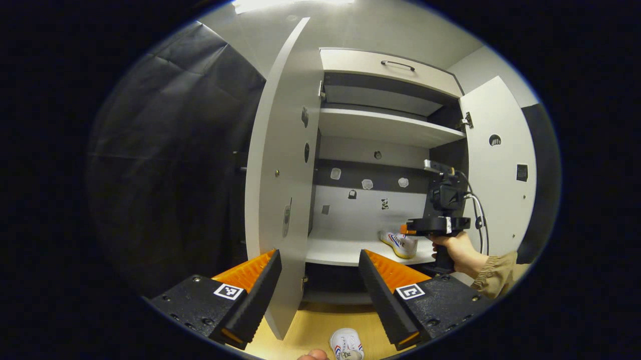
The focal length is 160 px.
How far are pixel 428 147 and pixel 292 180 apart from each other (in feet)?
2.31

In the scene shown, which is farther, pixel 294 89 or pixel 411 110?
pixel 411 110

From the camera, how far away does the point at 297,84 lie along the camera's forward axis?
0.19m

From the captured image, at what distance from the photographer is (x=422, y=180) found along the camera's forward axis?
2.139 ft

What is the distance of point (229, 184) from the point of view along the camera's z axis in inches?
29.67

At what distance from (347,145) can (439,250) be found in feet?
1.88

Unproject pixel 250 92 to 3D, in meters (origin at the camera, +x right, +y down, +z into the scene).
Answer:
(-0.430, -0.640, 0.770)

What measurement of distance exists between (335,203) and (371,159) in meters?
0.27

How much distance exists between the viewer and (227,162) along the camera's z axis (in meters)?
0.72

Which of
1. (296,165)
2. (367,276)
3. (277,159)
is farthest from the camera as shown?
(296,165)

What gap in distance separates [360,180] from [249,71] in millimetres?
977

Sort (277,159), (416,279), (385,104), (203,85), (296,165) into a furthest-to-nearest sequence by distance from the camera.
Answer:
(385,104) > (203,85) > (296,165) > (277,159) > (416,279)

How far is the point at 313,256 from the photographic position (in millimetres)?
415

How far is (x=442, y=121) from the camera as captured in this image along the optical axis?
0.50m

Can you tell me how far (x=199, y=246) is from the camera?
1.701 feet

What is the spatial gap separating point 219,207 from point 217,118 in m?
0.49

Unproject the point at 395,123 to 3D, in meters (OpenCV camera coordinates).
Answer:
(0.238, -0.217, 0.434)

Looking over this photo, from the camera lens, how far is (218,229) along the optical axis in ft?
2.17

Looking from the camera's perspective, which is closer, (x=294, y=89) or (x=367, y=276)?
(x=367, y=276)

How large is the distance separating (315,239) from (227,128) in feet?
2.35

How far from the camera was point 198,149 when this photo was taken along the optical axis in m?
0.51

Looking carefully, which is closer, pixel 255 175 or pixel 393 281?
pixel 393 281

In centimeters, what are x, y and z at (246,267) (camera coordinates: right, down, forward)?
(-5.9, 7.6, 10.2)
